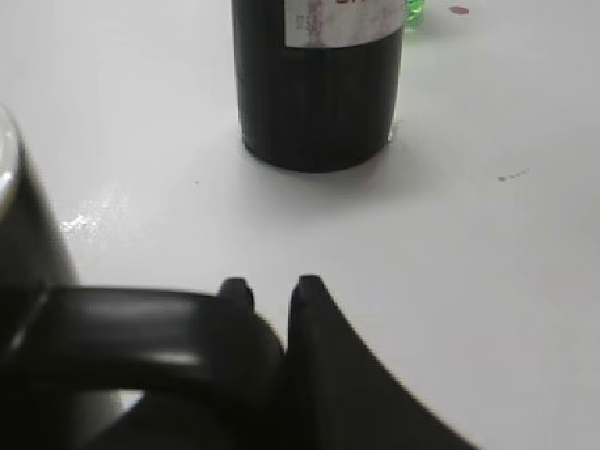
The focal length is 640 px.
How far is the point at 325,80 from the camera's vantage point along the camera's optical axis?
0.655 feet

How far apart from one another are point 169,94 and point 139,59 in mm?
41

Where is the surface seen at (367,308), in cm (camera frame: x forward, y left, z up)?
(17.6, -1.8, -2.2)

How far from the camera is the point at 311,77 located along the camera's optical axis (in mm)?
199

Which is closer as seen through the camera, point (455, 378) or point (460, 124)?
point (455, 378)

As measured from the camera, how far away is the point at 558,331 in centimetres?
17.0

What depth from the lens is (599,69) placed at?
284 mm

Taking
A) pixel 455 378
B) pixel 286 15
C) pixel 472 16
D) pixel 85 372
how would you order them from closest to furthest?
1. pixel 85 372
2. pixel 455 378
3. pixel 286 15
4. pixel 472 16

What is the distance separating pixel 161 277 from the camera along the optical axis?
185 millimetres

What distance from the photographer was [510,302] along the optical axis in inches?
6.98

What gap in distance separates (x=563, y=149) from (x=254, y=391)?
19.3 cm

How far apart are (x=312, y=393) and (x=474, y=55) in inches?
9.74

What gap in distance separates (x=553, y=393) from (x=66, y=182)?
16.5 cm

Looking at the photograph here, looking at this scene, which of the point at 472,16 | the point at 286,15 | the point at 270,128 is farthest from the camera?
the point at 472,16

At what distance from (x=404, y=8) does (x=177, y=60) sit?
0.131m

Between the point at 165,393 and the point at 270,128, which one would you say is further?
the point at 270,128

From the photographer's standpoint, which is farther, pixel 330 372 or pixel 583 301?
pixel 583 301

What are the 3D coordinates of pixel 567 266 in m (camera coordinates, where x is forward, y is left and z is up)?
(0.189, -0.077, -0.012)

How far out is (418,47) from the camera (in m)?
0.306

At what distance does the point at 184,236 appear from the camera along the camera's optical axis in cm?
20.0

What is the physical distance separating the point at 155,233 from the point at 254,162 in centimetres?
4.9

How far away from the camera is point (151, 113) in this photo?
10.17 inches

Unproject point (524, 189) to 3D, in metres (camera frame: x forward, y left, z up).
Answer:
(0.217, -0.075, 0.012)
